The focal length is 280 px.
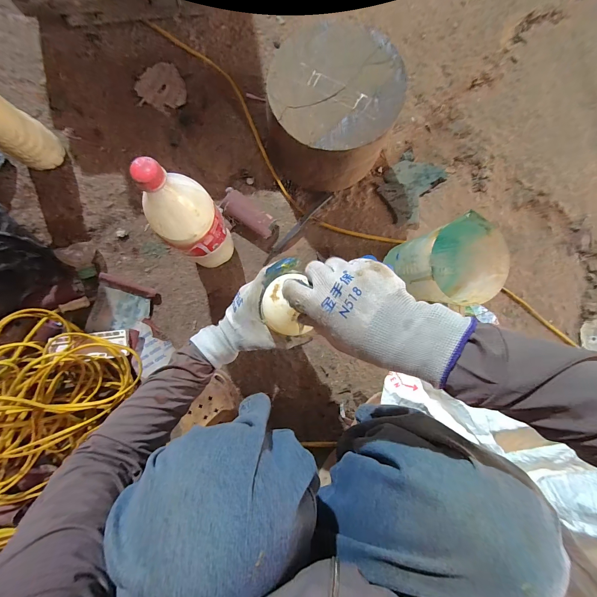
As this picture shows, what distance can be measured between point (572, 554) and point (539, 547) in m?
0.225

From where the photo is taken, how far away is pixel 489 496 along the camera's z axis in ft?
0.726

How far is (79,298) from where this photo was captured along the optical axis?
0.528m

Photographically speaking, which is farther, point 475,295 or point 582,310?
point 582,310

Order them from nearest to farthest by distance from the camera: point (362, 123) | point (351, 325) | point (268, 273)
point (351, 325) → point (268, 273) → point (362, 123)

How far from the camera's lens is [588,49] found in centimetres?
69.4

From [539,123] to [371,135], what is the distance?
0.514 m

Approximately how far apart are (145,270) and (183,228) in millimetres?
247

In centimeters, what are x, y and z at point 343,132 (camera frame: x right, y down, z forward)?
(7.5, -27.7, 47.4)

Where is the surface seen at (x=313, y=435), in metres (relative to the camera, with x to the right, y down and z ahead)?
(0.030, 0.284, 0.586)

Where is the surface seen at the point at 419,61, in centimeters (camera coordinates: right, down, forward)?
(27.7, -54.1, 65.2)

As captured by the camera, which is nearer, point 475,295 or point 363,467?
point 363,467

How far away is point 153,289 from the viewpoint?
1.824ft

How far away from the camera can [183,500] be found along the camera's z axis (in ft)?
0.591

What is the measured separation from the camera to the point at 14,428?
19.21 inches

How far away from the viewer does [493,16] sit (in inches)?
27.33

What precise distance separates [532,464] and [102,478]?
1.965ft

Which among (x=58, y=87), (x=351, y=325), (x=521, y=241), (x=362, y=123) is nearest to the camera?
(x=351, y=325)

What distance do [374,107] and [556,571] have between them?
588 mm

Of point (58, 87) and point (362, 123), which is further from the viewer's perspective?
point (58, 87)

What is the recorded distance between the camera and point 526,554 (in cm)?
20.1

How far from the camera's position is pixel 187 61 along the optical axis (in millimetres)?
592

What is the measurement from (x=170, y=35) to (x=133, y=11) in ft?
0.250
